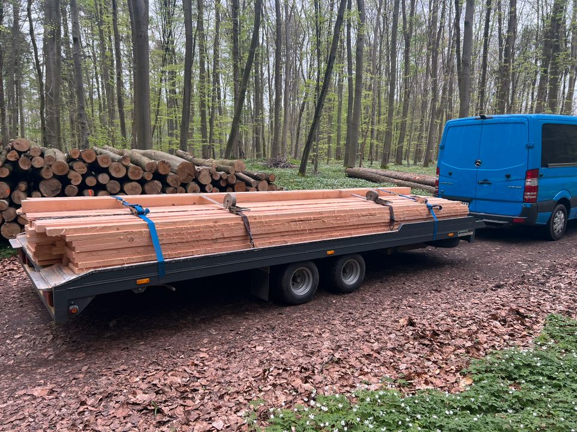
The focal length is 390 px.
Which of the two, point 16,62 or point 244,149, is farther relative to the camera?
point 244,149

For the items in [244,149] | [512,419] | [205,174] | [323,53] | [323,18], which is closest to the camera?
[512,419]

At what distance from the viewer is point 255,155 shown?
42.2 meters

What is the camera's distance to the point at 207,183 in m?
10.0

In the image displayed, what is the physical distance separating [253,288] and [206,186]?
510 cm

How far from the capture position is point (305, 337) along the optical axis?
4.58 meters

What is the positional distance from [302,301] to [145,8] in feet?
41.8

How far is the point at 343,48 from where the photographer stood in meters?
29.5

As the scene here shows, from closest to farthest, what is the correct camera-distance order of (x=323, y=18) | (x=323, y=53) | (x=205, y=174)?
(x=205, y=174), (x=323, y=18), (x=323, y=53)

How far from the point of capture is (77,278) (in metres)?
3.70

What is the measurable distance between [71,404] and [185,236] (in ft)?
6.23

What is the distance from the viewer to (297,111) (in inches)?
2002

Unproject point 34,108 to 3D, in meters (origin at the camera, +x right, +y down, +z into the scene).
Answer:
(-18.71, -7.95, 28.86)

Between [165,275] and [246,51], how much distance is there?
28.4 meters

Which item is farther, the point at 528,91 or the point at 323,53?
the point at 528,91

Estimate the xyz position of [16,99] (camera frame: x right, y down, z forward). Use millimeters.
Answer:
(-21036, -8996, 30297)

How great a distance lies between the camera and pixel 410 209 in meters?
6.81

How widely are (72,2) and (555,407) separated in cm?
1650

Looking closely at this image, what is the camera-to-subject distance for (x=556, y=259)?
321 inches

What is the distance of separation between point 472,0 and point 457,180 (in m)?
11.6

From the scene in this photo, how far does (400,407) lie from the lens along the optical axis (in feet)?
10.7

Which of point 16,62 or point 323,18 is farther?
point 16,62

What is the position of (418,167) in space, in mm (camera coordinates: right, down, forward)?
(10304, -3831, 31016)
